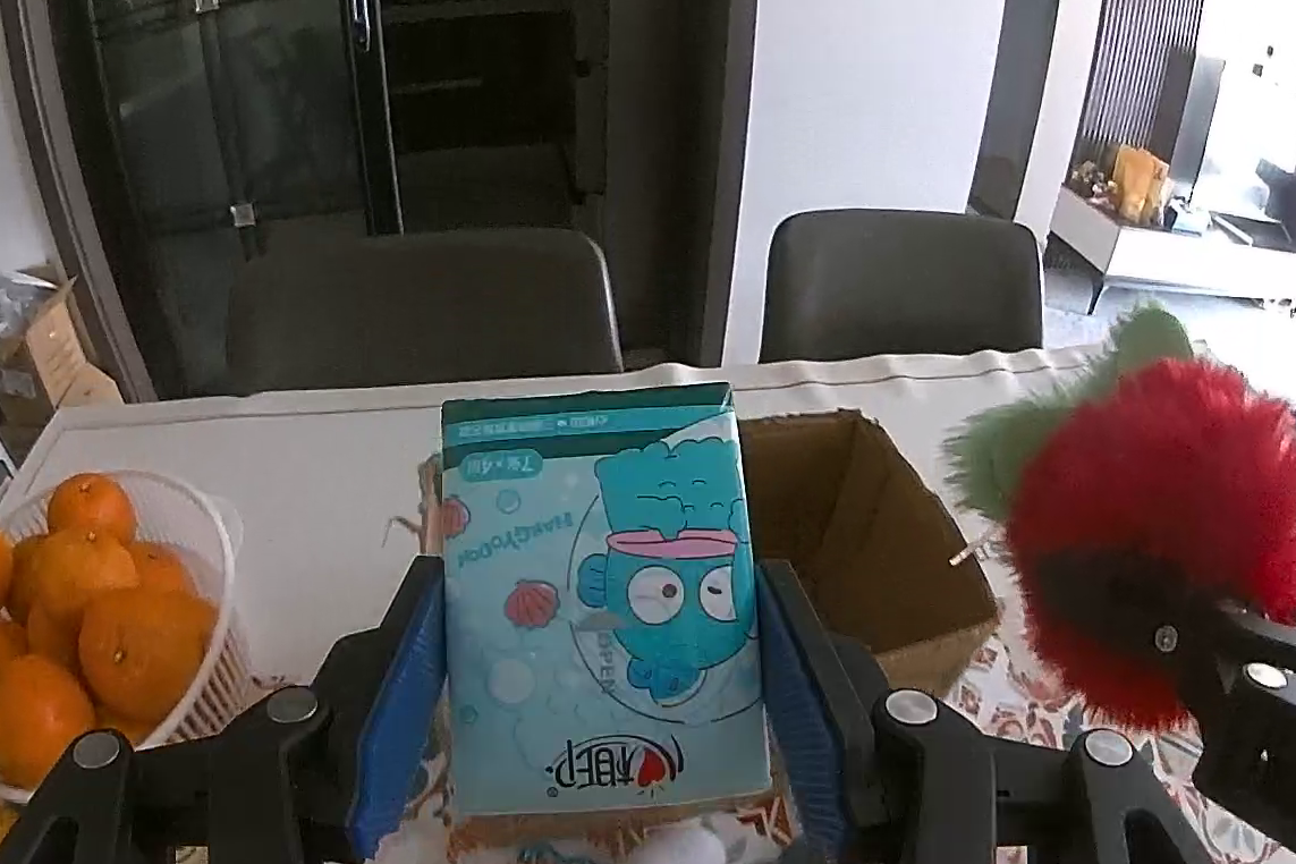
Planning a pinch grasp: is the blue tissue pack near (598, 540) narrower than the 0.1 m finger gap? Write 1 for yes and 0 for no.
1
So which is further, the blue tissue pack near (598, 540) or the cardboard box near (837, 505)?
The cardboard box is deeper.
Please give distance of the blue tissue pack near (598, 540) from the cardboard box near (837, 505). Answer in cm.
31.8 cm or so.
